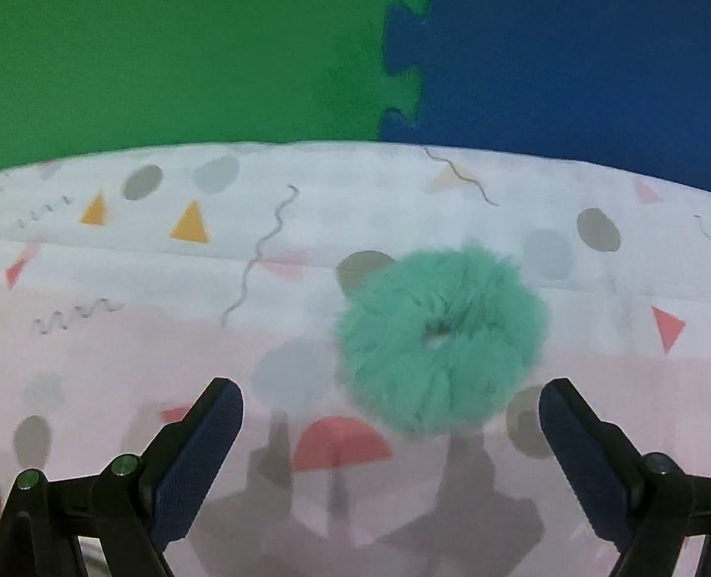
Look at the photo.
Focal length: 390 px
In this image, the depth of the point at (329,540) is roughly 0.122 metres.
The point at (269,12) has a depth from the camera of 0.184 metres.
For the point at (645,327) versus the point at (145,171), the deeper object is the point at (145,171).
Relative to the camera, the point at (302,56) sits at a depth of 0.208 metres.
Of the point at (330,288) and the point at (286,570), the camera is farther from the point at (330,288).
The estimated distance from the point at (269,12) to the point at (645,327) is 0.273 metres.
